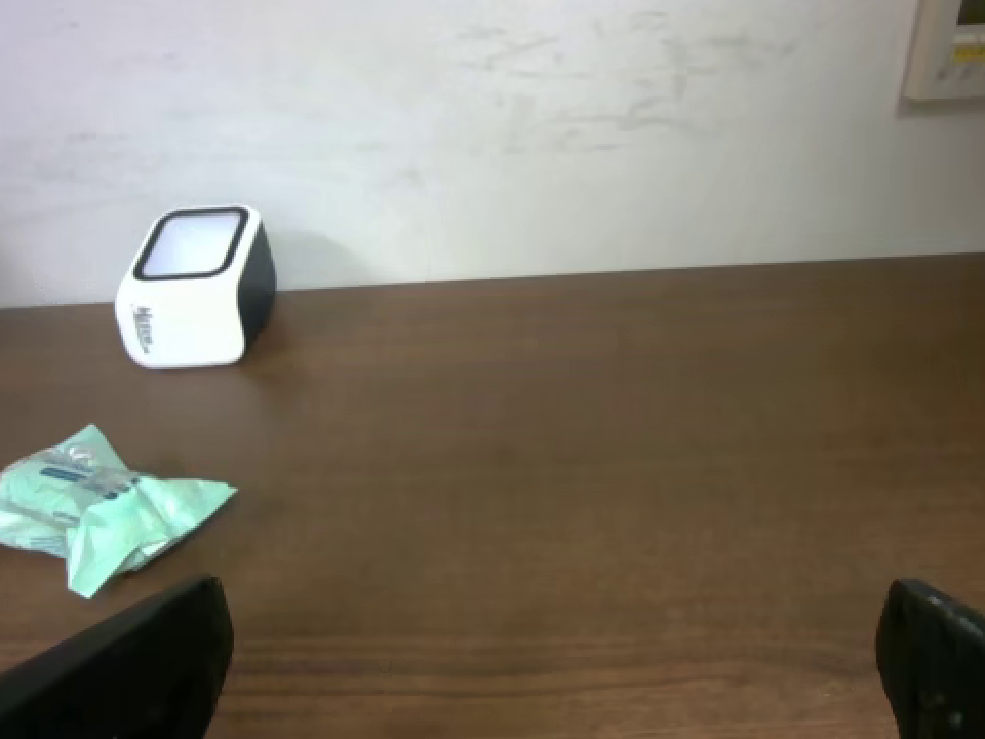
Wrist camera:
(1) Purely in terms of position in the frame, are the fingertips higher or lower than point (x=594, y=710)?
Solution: Higher.
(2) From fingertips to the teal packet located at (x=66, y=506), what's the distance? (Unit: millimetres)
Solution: About 332 mm.
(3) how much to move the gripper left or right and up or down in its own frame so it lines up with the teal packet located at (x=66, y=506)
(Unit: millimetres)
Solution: Left 239 mm, down 126 mm.
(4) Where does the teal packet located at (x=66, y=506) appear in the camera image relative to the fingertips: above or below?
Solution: Above.
